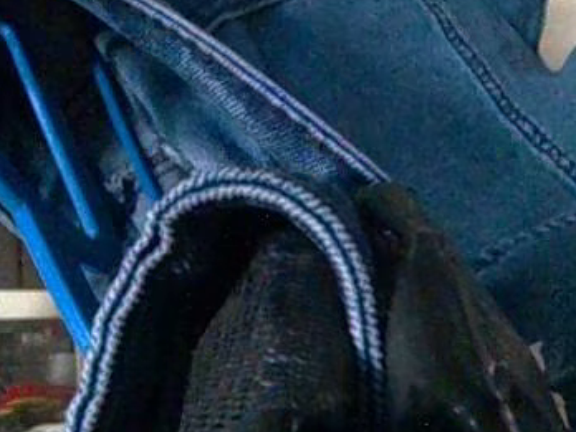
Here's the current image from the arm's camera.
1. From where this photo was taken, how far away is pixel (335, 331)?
6.5 centimeters
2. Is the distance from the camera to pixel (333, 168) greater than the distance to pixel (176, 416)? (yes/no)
Yes
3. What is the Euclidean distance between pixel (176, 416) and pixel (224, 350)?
1.1 centimeters
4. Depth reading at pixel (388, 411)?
6.3 centimeters
